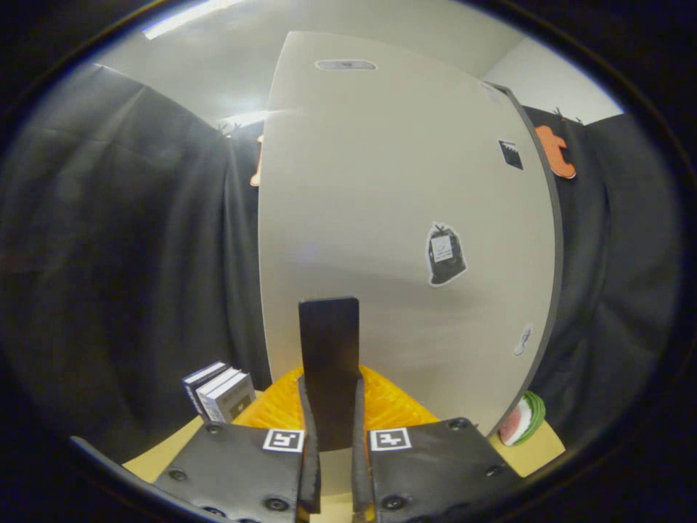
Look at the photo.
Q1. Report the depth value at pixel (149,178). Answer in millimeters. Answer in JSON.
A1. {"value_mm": 561}

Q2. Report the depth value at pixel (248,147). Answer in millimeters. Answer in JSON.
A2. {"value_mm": 890}

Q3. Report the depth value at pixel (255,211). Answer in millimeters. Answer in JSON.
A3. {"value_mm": 876}

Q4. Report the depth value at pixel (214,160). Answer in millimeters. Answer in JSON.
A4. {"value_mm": 841}

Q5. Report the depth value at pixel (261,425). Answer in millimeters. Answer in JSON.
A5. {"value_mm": 70}

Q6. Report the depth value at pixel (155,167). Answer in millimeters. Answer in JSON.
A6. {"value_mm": 569}

